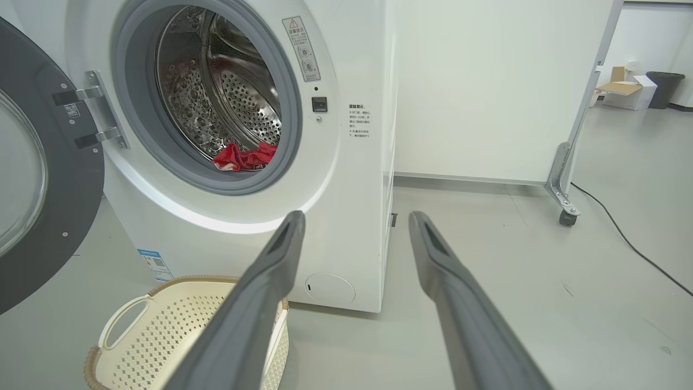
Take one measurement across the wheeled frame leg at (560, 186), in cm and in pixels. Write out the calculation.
Actual size ~ 24.2 cm
Edge pixels: (556, 154), (566, 225)
Size in pixels = sqrt((566 - 556)**2 + (225 - 154)**2) = 72 px
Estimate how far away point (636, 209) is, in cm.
88.8
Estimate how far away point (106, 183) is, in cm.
50.7
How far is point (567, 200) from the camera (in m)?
0.858
